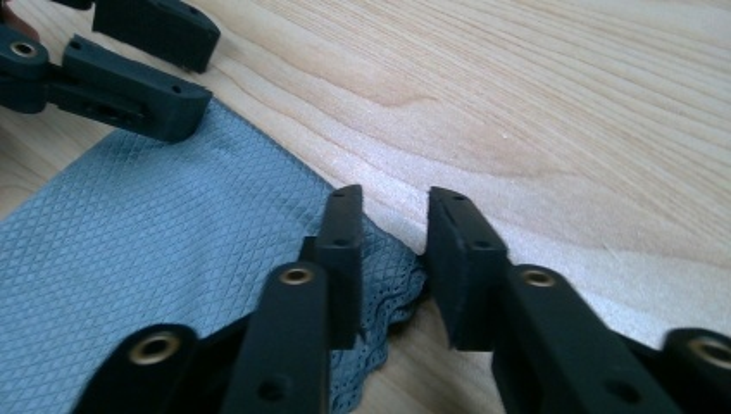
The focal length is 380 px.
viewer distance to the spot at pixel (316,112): 142 mm
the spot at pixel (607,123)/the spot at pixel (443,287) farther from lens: The spot at pixel (607,123)
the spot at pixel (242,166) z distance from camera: 127 mm
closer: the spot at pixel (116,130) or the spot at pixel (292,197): The spot at pixel (292,197)
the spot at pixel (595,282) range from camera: 103 mm
